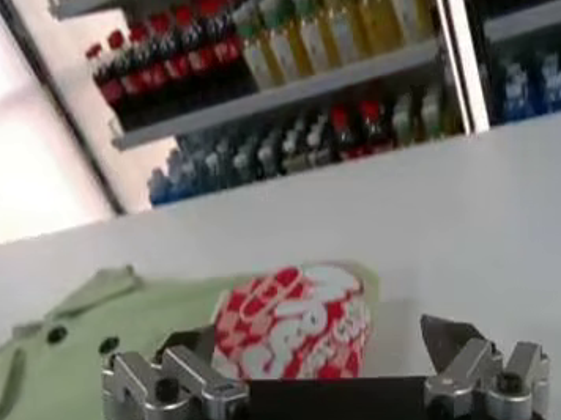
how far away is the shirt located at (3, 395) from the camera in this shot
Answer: 14.7 in.
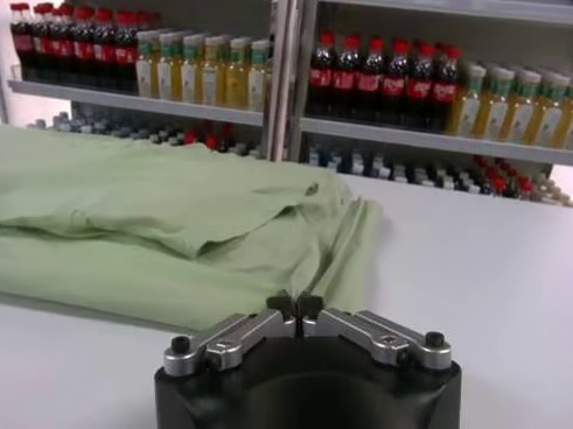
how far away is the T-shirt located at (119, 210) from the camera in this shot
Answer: 12.6 in.
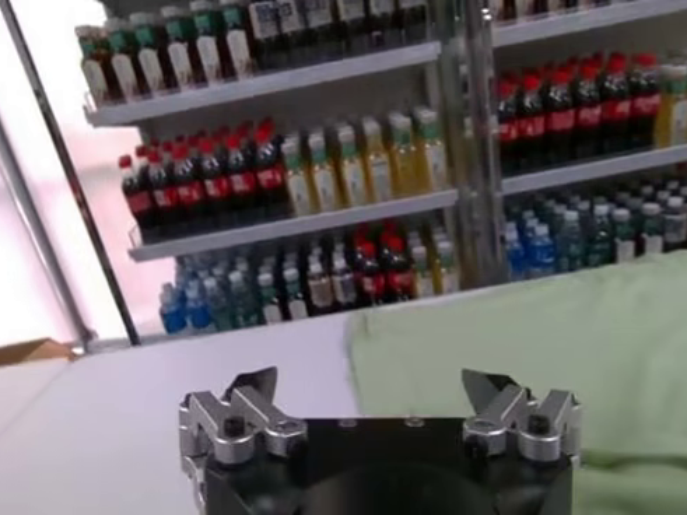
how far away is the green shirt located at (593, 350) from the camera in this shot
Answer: 15.3 in.
